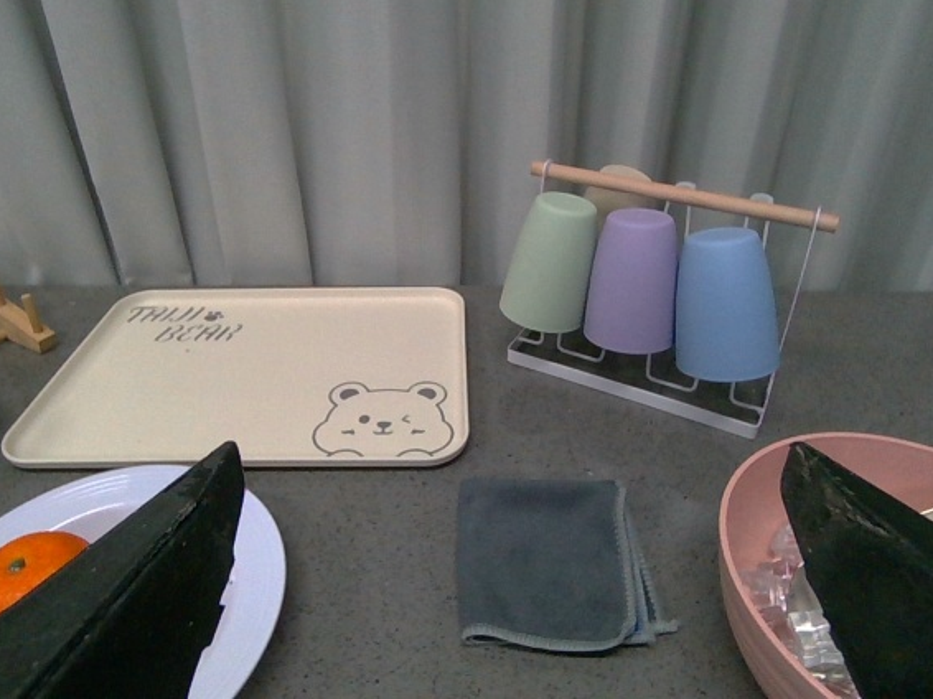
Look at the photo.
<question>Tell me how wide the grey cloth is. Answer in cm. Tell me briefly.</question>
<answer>The grey cloth: about 12.4 cm.</answer>
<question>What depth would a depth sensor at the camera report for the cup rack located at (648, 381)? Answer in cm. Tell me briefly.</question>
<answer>About 59.8 cm from the camera.</answer>
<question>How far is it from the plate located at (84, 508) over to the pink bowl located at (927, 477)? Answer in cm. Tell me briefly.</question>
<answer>~53.9 cm</answer>
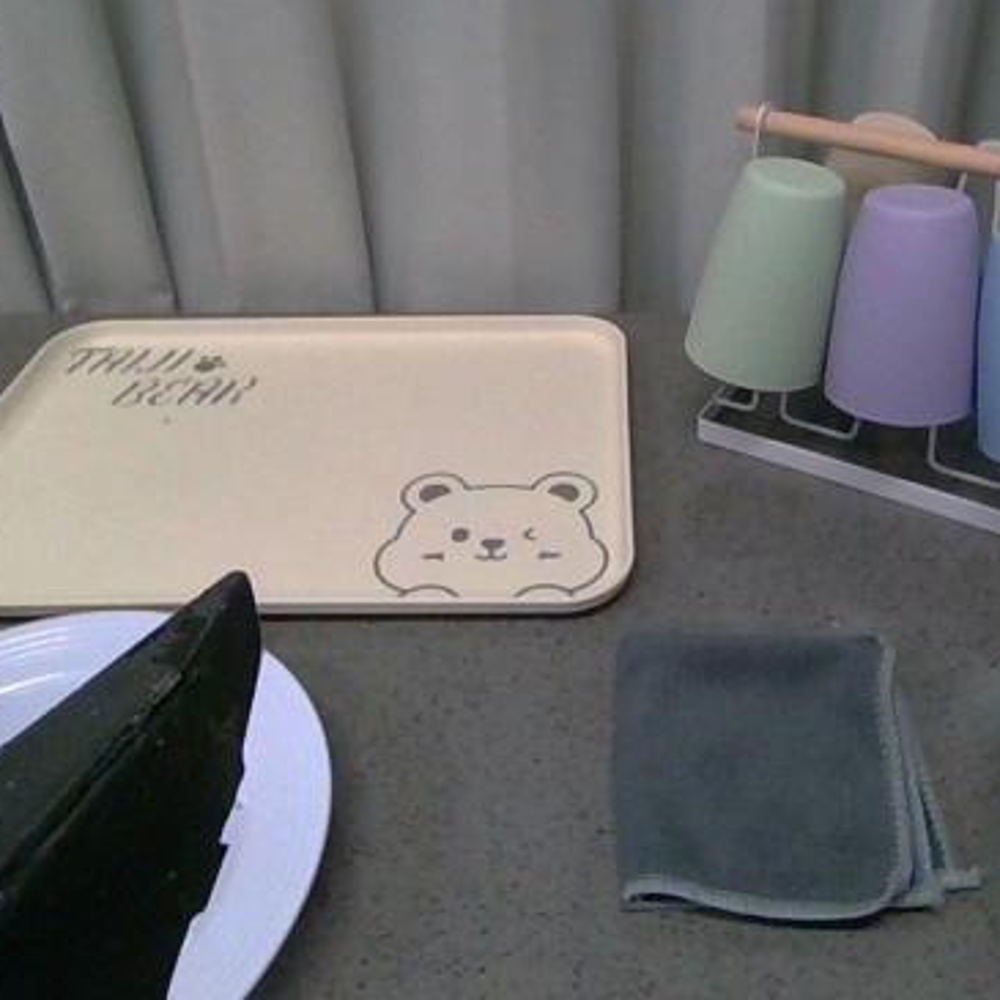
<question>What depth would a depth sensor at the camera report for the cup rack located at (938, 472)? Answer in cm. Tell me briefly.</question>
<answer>About 59.8 cm from the camera.</answer>
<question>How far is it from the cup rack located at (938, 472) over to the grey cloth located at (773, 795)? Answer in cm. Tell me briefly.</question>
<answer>~23.8 cm</answer>
